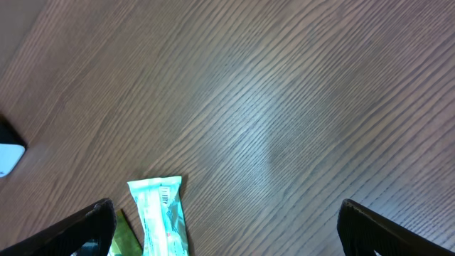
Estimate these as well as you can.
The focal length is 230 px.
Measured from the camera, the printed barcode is 33cm away.
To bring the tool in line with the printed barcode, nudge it left.
